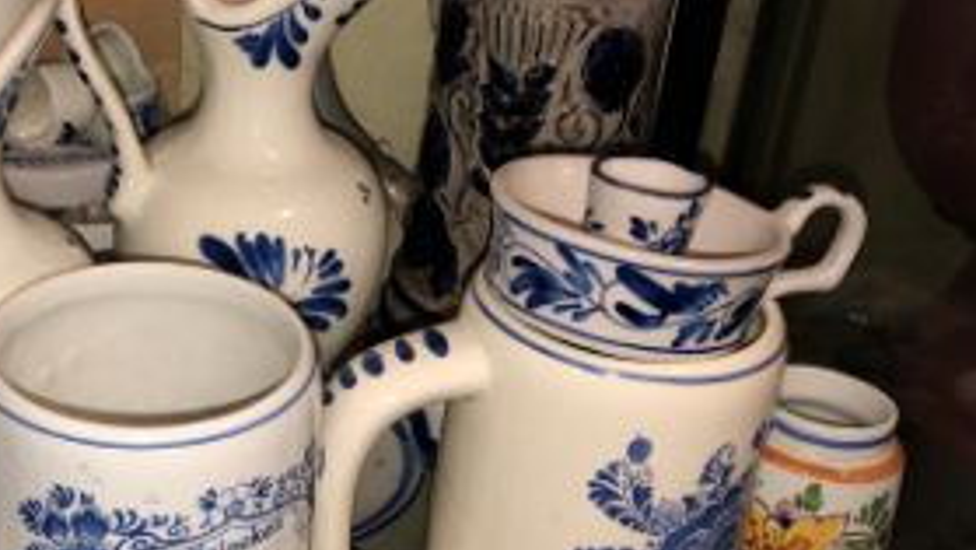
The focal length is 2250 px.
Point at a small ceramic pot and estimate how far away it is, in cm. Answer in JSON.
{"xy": [641, 278], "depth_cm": 55.7}
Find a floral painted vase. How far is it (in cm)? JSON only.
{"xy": [813, 527], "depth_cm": 63.0}
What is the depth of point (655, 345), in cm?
56.8
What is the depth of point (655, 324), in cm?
56.4
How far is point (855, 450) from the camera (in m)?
0.62
